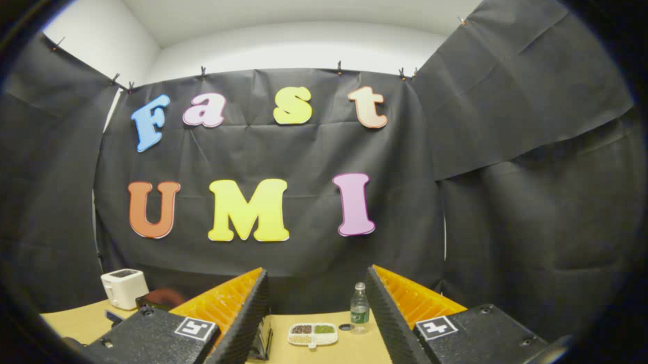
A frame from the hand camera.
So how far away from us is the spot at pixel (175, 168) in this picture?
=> 91.8 centimeters.
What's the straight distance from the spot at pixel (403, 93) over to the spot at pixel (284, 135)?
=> 77.5 centimeters.
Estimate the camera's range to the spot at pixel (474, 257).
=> 71.4 centimeters.
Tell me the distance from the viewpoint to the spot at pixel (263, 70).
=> 118.2 centimeters.
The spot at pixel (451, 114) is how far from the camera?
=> 88.2 centimeters.
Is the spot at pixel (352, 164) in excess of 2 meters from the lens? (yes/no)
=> No.
